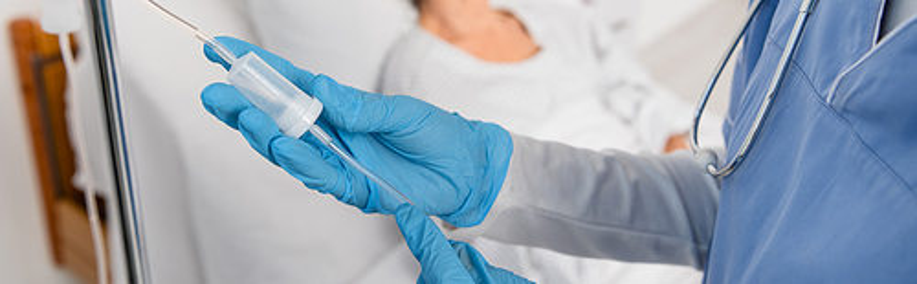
estimated depth of the blue nitrile glove seen at 375,140:
0.415 metres.
the white sleeve seen at 604,204 distance from lens:
0.461 metres.
the point at 331,2 z-depth:
0.535 metres.
est. distance the blue nitrile glove seen at 375,140 to the white sleeve seen at 604,204:
0.171 metres.
distance to the point at 426,72 minus distance to the point at 165,121:
0.190 metres.
camera depth of the point at 232,158:
0.451 metres.
spatial distance the point at 331,2 to the point at 426,72:
0.126 metres.
